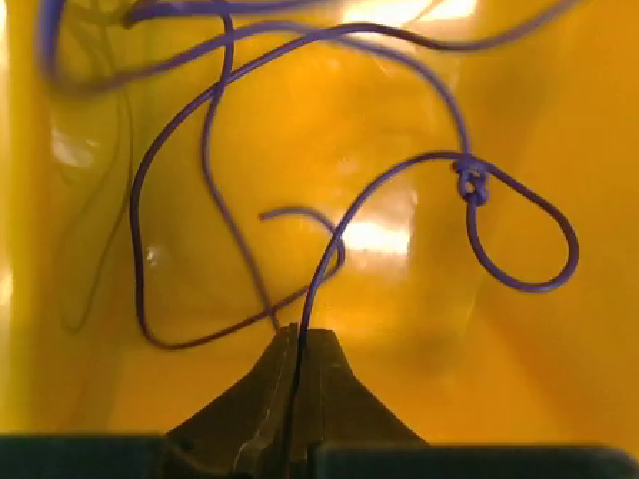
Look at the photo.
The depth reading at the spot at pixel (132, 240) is 15 cm.
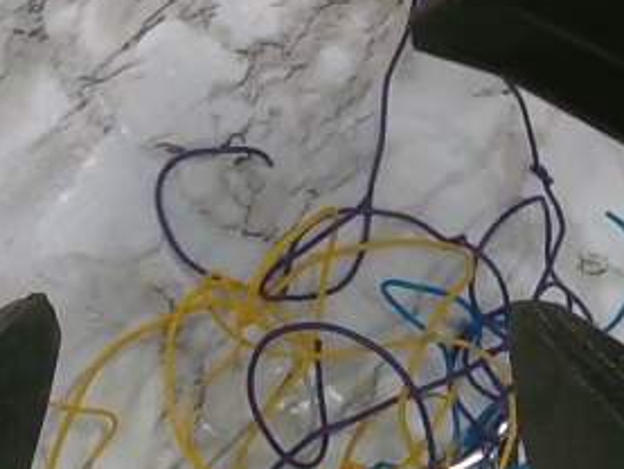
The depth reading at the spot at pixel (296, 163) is 27 cm.
